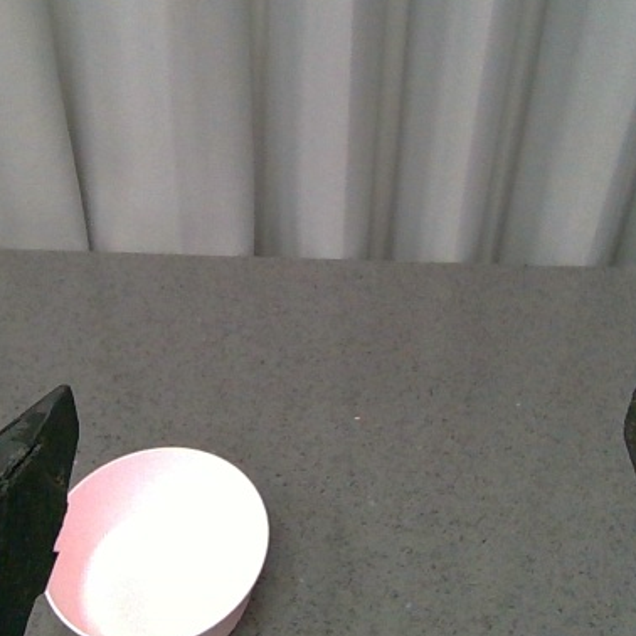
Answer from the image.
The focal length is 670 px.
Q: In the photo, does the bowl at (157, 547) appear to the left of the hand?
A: Yep.
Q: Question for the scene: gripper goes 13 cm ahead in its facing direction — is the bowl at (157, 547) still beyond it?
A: Yep.
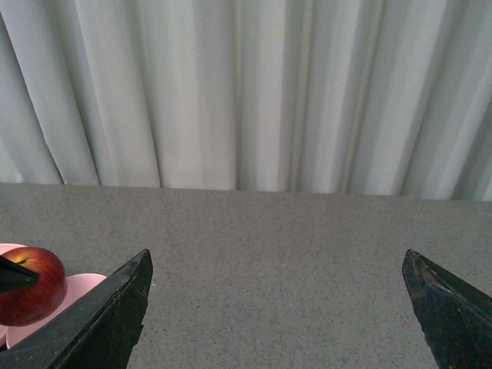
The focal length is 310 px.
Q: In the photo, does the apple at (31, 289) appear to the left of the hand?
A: Yep.
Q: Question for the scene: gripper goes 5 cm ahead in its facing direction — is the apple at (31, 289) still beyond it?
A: Yep.
